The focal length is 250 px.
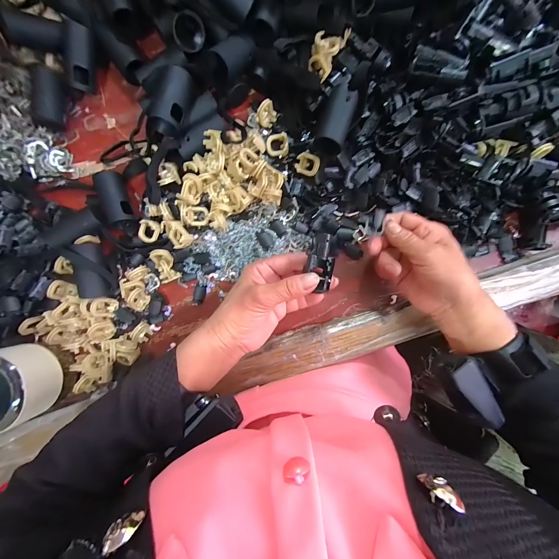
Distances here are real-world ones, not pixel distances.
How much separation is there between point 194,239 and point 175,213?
0.132ft

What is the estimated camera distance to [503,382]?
0.746ft

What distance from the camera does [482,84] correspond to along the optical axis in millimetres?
255

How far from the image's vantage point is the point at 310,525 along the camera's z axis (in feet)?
0.379

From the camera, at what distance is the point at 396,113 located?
26.4 cm

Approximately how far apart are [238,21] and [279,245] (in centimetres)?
22.8

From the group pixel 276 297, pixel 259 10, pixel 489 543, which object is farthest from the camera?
pixel 259 10

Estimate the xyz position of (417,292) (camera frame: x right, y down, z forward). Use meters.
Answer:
(0.141, 0.013, 0.258)

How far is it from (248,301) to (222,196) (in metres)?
0.142

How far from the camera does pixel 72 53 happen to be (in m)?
0.279

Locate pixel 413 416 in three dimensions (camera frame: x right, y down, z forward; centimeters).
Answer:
(14.2, 14.5, 26.9)

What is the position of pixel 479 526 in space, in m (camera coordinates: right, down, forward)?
(0.095, 0.118, 0.121)

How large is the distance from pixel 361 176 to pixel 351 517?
293 mm

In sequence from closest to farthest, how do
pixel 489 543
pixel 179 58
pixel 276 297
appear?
pixel 489 543
pixel 276 297
pixel 179 58

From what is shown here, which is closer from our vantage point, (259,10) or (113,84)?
(259,10)

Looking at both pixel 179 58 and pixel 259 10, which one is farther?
pixel 179 58

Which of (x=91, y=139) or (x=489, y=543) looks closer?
(x=489, y=543)

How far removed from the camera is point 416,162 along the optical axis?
0.924 ft

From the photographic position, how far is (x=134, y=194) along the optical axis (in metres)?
0.310

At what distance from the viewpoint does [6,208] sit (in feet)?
0.956

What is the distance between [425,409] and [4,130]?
2.012ft

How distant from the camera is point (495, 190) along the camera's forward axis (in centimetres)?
28.1

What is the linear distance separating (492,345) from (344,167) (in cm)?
23.0
